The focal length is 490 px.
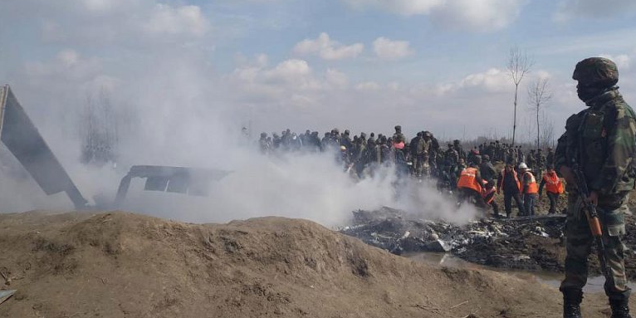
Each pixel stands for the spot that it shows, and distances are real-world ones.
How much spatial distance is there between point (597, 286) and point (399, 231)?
4.56m

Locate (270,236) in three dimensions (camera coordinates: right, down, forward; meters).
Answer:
(-0.50, 0.82, 5.13)

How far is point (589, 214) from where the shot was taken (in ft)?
12.0

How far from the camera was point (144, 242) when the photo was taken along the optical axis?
4.47 metres

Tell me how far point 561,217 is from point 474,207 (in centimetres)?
276

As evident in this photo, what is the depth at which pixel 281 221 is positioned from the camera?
5544 mm

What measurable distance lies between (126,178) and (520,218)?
10.1 metres

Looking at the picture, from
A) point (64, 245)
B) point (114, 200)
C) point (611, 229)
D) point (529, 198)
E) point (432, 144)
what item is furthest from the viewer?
point (432, 144)

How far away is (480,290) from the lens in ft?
18.2

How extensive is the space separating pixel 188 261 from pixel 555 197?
1433cm

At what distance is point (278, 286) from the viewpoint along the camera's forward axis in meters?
4.55

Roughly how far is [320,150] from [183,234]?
1433cm

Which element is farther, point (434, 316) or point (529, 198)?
point (529, 198)

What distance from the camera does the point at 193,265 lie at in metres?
4.45

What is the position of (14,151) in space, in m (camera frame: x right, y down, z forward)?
(-4.98, -0.12, 8.03)

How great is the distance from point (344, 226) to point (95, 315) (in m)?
9.10

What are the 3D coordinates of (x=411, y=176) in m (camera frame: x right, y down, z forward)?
(3.33, 0.62, 17.31)

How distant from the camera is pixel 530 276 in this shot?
27.7 feet

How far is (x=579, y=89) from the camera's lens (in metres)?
4.03

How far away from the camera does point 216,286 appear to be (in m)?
4.30

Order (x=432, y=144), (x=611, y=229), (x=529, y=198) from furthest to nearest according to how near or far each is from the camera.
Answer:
(x=432, y=144) > (x=529, y=198) > (x=611, y=229)

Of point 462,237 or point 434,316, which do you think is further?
point 462,237

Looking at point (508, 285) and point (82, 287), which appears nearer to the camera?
point (82, 287)
